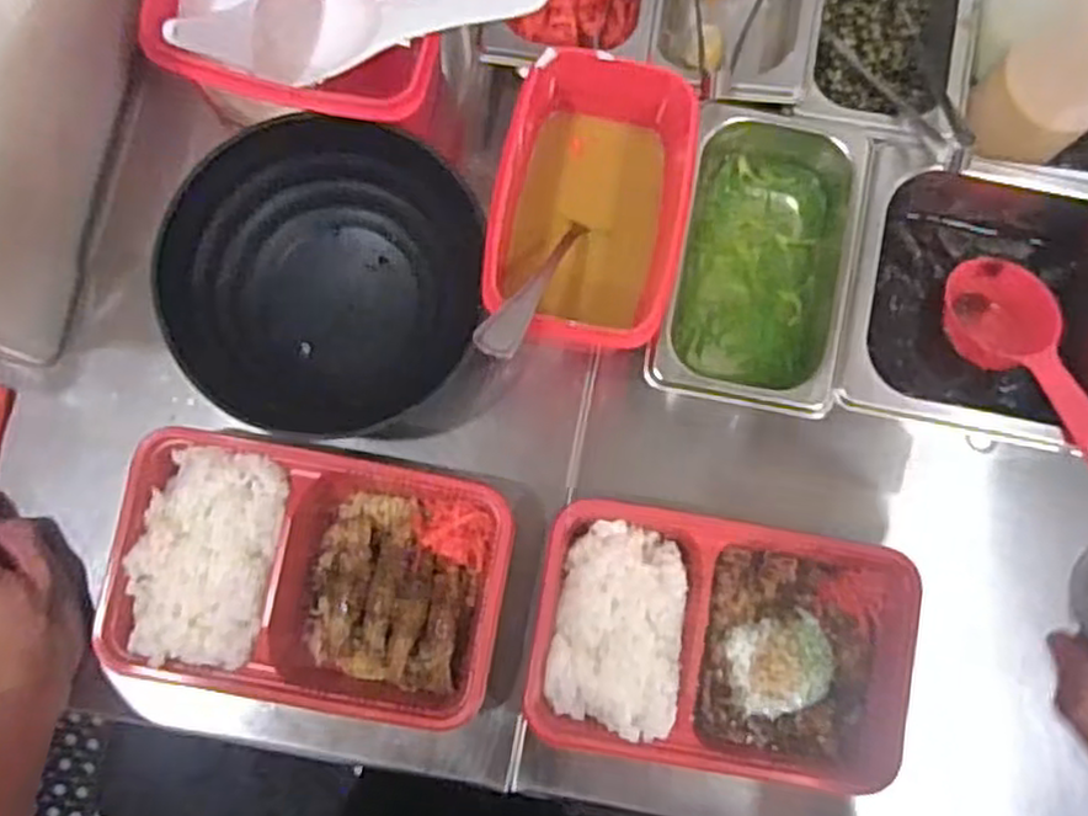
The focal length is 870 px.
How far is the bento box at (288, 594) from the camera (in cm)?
51.0
